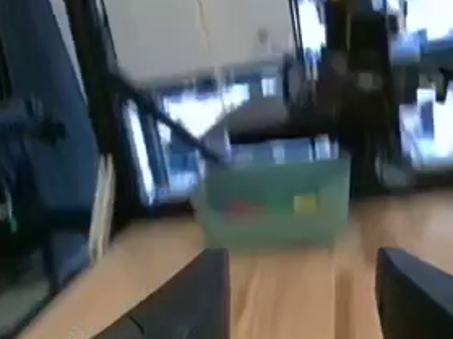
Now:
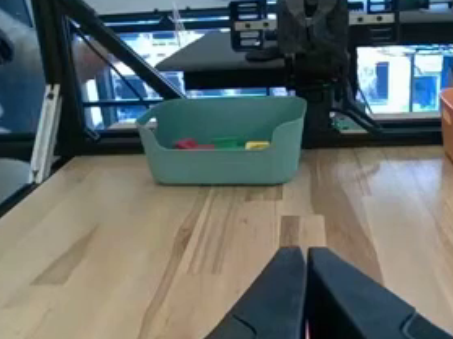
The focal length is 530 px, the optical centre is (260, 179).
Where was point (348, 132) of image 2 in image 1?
[395, 181]
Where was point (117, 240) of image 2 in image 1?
hidden
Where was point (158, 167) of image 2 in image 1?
[211, 234]
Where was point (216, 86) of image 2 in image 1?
[262, 139]
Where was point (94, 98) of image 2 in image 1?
[145, 163]
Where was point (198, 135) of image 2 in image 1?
[247, 197]
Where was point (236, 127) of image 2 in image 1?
[283, 186]
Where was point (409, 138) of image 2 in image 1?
out of view
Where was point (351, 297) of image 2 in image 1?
on the gripper
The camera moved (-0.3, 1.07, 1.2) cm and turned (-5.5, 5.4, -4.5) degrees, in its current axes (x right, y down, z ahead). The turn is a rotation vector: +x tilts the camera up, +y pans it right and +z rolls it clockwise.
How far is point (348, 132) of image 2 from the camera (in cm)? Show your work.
In image 1: (395, 181)
Lens distortion: small
Without the rotation = (395, 181) rotated by (5.5, -5.4, 4.5) degrees = (345, 139)
Parallax in y = 139 - 132 = 7 px, too small to triangulate
Estimated depth ≈ 75.8 cm
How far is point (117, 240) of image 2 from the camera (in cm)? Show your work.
In image 1: hidden, so can't triangulate
Estimated depth ≈ 51.9 cm
